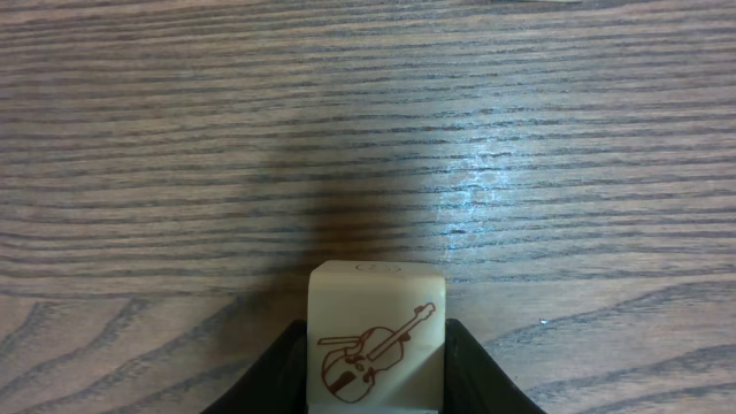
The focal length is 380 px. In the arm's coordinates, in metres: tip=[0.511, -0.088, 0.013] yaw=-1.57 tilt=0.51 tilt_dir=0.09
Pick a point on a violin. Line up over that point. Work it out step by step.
Violin: pixel (372, 354)
Where the gripper would land: (365, 339)
Offset right in the picture ≈ 0.002 m
Offset up in the picture ≈ 0.000 m
Picture right, in the arm's axes = (cos(yaw), sin(yaw)) = (cos(-1.57), sin(-1.57)) = (0.001, -1.000)
Picture up, in the arm's axes = (-sin(yaw), cos(yaw)) = (1.000, 0.001)
Move = offset right × picture right + offset up × picture up = 0.002 × (0.001, -1.000) + 0.000 × (1.000, 0.001) = (0.000, -0.002) m
New position = tip + move = (0.511, -0.088) + (0.000, -0.002) = (0.511, -0.090) m
Length of the move = √(0.000² + (-0.002)²) = 0.002 m
Lined up to begin with (within 0.02 m)? 0.002 < 0.02, so yes
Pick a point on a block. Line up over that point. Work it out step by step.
Block: pixel (376, 299)
Where the gripper would land: (365, 339)
Offset right in the picture ≈ 0.003 m
Offset up in the picture ≈ 0.013 m
Picture right, in the arm's axes = (cos(yaw), sin(yaw)) = (cos(-1.57), sin(-1.57)) = (0.001, -1.000)
Picture up, in the arm's axes = (-sin(yaw), cos(yaw)) = (1.000, 0.001)
Move = offset right × picture right + offset up × picture up = 0.003 × (0.001, -1.000) + 0.013 × (1.000, 0.001) = (0.013, -0.003) m
New position = tip + move = (0.511, -0.088) + (0.013, -0.003) = (0.524, -0.091) m
Length of the move = √(0.013² + (-0.003)²) = 0.013 m
Lined up to begin with (within 0.02 m)? 0.013 < 0.02, so yes
